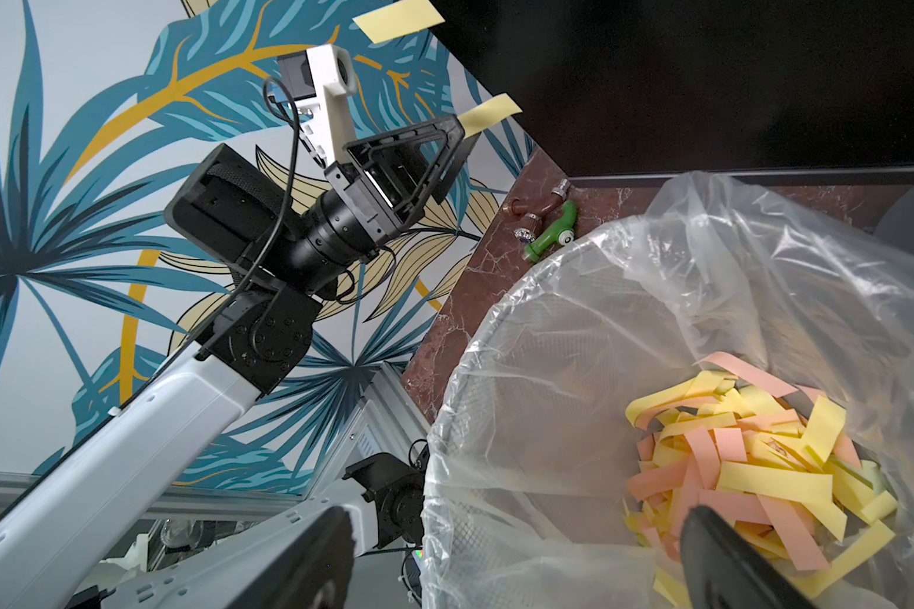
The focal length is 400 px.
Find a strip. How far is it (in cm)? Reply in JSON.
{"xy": [754, 375], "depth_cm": 28.8}
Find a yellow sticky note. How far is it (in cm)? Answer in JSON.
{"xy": [804, 488], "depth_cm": 27.7}
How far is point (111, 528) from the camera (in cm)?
26.1
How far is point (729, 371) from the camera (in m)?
0.299
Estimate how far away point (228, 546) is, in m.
0.336
